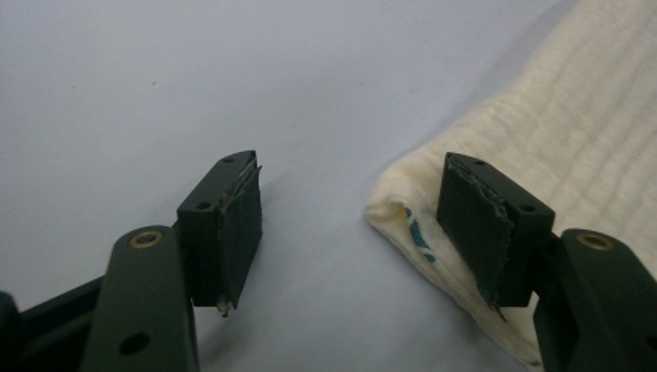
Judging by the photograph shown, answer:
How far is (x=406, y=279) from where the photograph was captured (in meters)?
0.100

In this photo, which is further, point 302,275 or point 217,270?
point 302,275

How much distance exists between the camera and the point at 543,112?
12.4 cm

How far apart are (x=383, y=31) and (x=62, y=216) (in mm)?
141

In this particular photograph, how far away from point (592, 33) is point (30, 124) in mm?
229

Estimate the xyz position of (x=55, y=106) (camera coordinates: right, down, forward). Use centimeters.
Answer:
(-10.1, -3.0, 12.3)

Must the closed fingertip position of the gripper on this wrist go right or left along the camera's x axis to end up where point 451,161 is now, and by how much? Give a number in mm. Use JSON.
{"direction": "right", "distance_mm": 22}

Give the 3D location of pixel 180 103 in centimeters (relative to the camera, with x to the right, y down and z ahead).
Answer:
(-5.6, -3.1, 12.7)

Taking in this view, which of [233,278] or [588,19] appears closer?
[233,278]

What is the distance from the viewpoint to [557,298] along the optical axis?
0.061m

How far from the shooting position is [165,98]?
0.418 ft

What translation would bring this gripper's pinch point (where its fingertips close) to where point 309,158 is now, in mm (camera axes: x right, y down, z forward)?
(-17, -12, 7)

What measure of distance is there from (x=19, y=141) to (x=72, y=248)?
0.049 metres

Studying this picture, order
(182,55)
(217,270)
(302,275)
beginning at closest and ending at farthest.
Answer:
(217,270), (302,275), (182,55)

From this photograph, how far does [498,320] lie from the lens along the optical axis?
84mm

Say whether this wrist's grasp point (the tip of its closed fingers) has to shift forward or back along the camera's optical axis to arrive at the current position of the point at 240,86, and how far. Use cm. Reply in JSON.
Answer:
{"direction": "forward", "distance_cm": 2.1}

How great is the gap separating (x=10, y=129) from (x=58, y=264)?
5.8 centimetres

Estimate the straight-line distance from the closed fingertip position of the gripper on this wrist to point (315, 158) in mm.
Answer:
20

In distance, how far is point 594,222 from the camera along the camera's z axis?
4.08 inches

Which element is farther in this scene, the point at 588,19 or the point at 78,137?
the point at 588,19

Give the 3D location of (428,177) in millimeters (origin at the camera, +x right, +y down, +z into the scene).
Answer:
(29, -3, 99)

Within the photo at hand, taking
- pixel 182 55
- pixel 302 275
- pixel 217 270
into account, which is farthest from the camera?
pixel 182 55

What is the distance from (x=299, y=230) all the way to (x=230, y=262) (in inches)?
1.47

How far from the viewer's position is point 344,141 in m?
0.122

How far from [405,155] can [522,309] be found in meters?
0.060

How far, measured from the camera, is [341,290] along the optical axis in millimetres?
98

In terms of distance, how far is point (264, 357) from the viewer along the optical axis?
0.293ft
